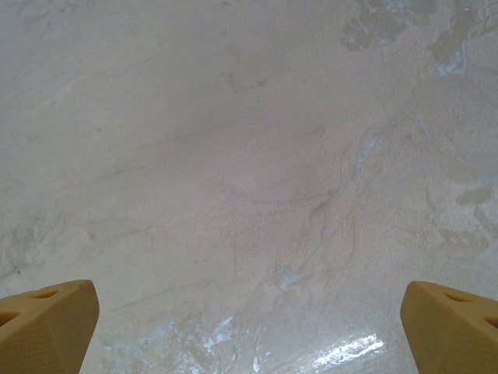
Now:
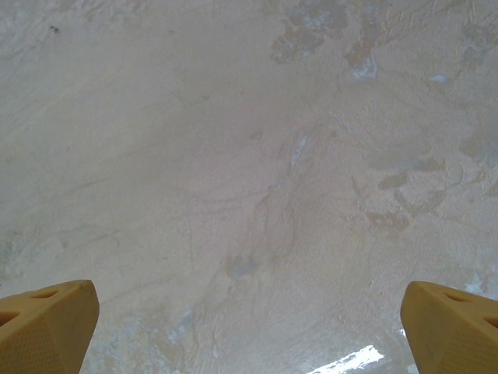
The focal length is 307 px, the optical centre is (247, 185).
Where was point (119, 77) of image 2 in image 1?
[161, 52]
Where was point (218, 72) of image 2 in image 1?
[277, 55]
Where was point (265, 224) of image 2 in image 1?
[322, 232]
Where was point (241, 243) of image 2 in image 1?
[293, 251]
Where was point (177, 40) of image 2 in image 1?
[231, 14]
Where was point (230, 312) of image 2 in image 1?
[275, 325]
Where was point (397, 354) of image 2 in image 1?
out of view
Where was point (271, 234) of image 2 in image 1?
[327, 244]
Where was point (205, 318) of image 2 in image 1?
[246, 328]
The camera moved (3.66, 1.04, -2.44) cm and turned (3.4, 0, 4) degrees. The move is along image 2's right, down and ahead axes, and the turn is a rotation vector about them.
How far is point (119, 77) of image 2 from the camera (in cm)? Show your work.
In image 1: (161, 52)
Lens distortion: small
Corrected for the turn = (161, 52) rotated by (-3.4, 0, -4) degrees = (155, 79)
Shift in x = 155 − 119 = 36 px
Pixels from centre = 155 − 247 = -92 px
Depth = (focal length × move right − pixels from centre × move ahead) ÷ shift = (307 × 3.66 − (-92) × (-2.44)) ÷ 36 = (1123.62 − 224.48) ÷ 36 = 899.14 ÷ 36 = 25.0 cm
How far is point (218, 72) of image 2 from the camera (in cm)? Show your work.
In image 1: (277, 55)
Lens distortion: small
Corrected for the turn = (277, 55) rotated by (-3.4, 0, -4) degrees = (268, 74)
Shift in x = 268 − 218 = 50 px
Pixels from centre = 268 − 247 = 21 px
Depth = (focal length × move right − pixels from centre × move ahead) ÷ shift = (307 × 3.66 − 21 × (-2.44)) ÷ 50 = (1123.62 − (-51.24)) ÷ 50 = 1174.86 ÷ 50 = 23.5 cm
